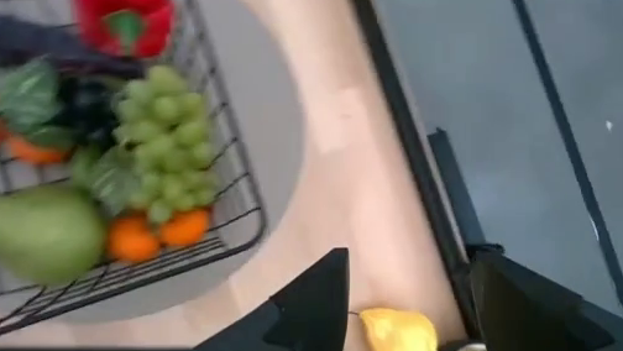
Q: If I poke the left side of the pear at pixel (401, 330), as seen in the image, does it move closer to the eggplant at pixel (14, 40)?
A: No
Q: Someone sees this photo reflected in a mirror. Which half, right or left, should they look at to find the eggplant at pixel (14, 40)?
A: Right
